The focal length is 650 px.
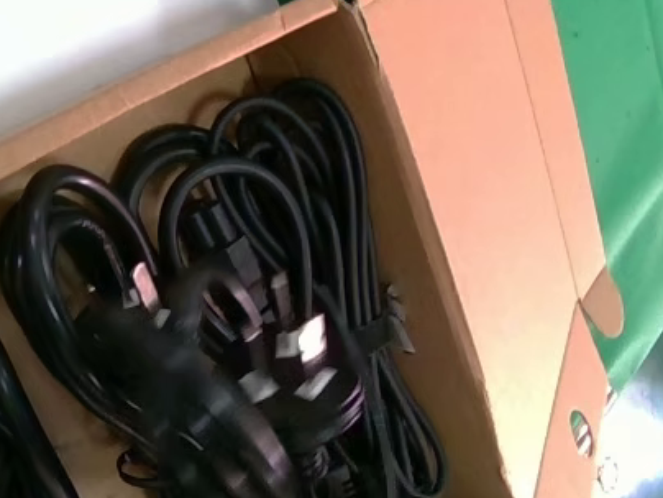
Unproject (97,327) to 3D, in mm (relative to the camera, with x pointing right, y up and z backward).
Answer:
(-63, -21, -167)

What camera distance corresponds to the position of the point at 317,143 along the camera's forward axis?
0.727 feet

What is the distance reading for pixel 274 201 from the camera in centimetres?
22.2

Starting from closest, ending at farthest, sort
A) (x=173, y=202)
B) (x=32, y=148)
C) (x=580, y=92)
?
(x=32, y=148) → (x=173, y=202) → (x=580, y=92)

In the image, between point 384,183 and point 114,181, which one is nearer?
point 114,181

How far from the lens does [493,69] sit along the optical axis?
0.328 meters

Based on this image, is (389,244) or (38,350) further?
(389,244)

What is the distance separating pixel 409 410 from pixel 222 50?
0.164 m

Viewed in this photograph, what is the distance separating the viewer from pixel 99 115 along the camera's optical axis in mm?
148

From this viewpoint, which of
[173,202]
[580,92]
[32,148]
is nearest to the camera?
[32,148]

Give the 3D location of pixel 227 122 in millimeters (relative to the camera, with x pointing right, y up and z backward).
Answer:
(-35, 42, -210)

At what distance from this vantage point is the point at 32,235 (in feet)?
0.518

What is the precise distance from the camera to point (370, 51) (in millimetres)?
203

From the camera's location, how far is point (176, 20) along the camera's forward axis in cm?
21.3

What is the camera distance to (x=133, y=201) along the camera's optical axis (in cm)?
19.6

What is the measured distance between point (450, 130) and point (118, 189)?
0.153 m

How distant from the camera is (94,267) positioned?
185 millimetres

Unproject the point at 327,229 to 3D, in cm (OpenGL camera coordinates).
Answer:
(-0.2, 0.7, -23.0)

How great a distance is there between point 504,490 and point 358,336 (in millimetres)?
102

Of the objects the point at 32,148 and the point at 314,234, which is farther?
the point at 314,234

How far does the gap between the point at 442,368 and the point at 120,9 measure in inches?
6.92

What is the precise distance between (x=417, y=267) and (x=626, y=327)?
0.993ft

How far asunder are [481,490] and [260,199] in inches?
6.37
